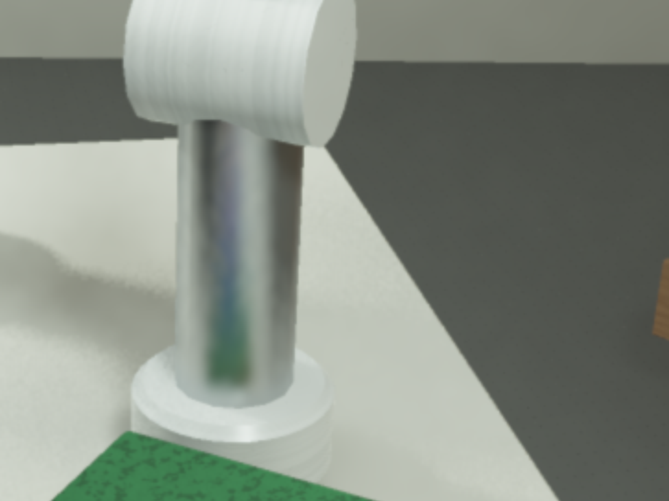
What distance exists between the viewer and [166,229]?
2.500 ft

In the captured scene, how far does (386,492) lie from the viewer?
565 mm

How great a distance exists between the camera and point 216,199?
51.2 centimetres

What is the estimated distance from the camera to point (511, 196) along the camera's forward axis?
2786 millimetres

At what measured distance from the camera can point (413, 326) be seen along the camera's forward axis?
0.68m

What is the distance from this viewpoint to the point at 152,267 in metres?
0.72

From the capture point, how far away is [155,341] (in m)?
0.66

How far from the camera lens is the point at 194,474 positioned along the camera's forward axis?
0.52 m

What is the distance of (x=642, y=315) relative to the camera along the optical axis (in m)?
2.38
